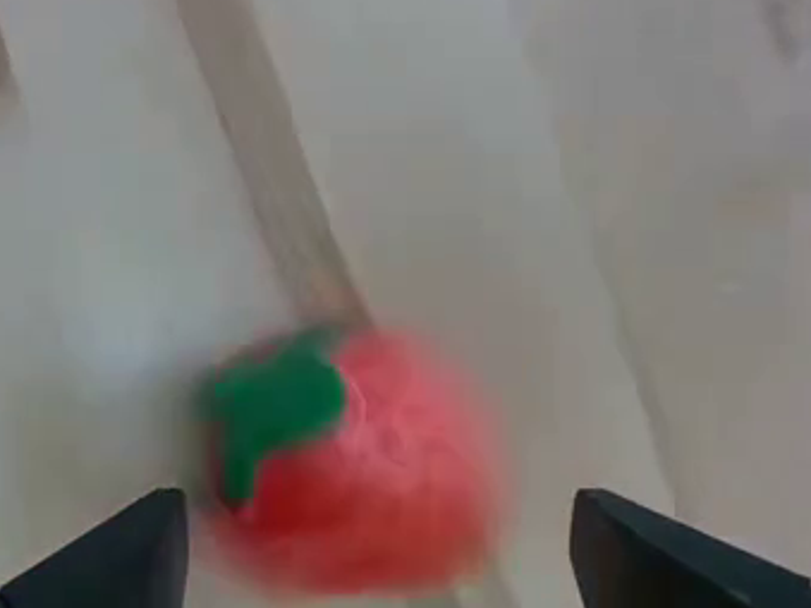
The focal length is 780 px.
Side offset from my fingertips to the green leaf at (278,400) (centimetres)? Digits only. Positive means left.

+1.8

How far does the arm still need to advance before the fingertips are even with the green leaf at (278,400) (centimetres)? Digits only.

1.7

